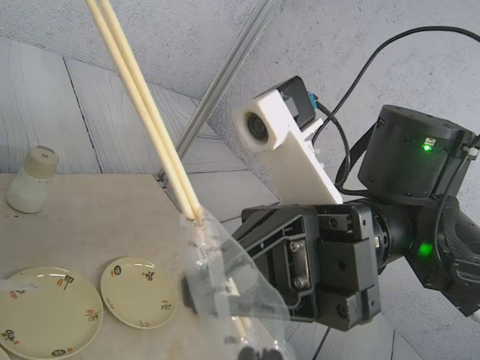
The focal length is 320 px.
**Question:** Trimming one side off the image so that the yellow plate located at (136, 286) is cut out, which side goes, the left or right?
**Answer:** left

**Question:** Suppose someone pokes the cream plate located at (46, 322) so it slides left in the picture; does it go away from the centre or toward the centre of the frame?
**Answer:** away from the centre

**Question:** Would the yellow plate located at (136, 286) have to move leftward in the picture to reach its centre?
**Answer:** no

